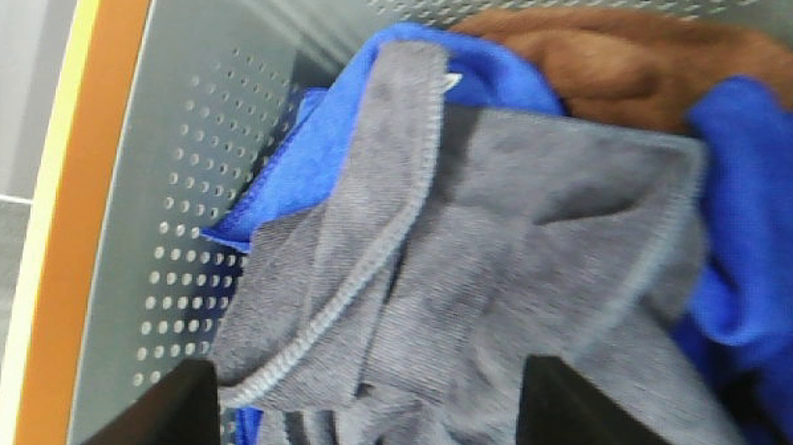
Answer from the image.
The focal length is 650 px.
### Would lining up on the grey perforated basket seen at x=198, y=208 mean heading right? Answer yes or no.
no

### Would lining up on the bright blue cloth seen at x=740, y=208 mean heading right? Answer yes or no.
yes

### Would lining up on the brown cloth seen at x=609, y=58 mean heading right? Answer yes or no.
yes

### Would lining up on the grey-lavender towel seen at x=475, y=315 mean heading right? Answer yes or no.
yes

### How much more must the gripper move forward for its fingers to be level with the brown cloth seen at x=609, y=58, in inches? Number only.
7.7

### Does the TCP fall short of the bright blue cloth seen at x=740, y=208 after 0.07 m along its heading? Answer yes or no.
yes

